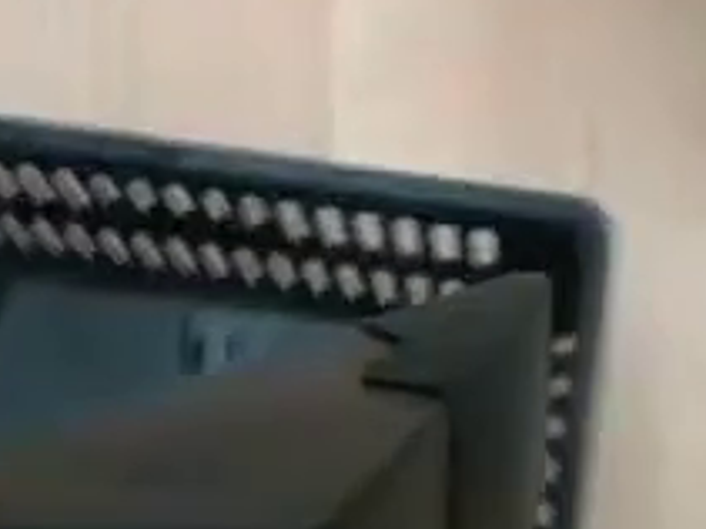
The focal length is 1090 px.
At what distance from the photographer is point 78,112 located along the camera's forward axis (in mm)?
278

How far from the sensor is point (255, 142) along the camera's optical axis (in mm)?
265

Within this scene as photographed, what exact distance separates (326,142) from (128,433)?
20.7 centimetres

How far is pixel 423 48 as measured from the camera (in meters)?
0.27

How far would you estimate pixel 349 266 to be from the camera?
0.767ft

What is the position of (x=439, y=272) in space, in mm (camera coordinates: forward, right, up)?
(226, 19, -2)

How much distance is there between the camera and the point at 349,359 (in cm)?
7.2

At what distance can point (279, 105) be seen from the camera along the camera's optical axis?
0.27m

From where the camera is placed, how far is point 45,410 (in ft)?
0.84

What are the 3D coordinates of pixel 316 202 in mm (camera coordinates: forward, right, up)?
(215, -6, 12)

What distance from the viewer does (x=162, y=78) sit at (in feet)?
0.91

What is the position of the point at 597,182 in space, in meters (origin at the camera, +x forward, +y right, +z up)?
(0.245, 0.056, 0.019)

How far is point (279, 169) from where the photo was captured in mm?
210
